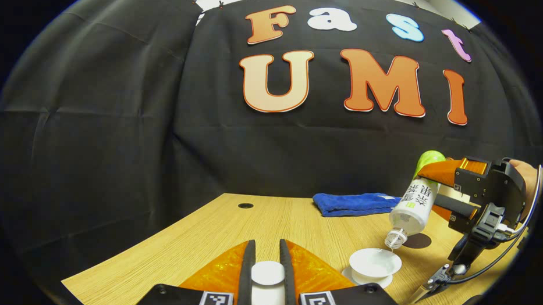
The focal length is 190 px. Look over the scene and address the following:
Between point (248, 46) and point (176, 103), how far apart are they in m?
0.482

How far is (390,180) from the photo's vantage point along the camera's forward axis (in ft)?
2.183

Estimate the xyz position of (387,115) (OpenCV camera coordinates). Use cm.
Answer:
(48.0, -17.7, 64.8)

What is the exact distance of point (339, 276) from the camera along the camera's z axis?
0.082m

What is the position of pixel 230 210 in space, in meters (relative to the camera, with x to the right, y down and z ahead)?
(-0.142, 0.228, 0.610)

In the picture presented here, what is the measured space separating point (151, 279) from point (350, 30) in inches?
45.79

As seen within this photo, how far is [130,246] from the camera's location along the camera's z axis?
0.413m

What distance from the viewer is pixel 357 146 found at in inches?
27.14

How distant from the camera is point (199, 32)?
0.825 m

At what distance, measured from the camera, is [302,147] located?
0.742 meters

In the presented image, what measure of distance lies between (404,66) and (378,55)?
0.449 ft

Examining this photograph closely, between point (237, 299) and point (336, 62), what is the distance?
86.7 centimetres

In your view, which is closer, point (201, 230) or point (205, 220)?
point (201, 230)

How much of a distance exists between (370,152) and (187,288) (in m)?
0.764

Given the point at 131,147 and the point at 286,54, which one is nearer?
the point at 131,147

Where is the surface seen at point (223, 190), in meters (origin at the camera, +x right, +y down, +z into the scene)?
(-0.226, 0.201, 0.834)

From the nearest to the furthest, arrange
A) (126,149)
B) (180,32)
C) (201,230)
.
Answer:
(201,230), (126,149), (180,32)

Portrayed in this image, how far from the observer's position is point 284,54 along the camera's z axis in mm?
741

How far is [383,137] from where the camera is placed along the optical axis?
0.661 meters

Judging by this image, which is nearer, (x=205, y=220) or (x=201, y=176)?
(x=205, y=220)

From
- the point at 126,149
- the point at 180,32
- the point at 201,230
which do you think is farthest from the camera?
the point at 180,32

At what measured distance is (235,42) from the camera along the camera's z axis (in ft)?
2.627

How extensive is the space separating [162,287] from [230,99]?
846mm
